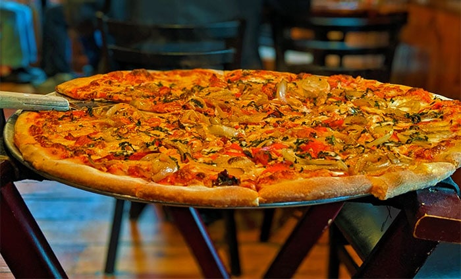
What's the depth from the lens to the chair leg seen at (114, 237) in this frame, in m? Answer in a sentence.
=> The camera sees the chair leg seen at (114, 237) at a depth of 2.403 m.
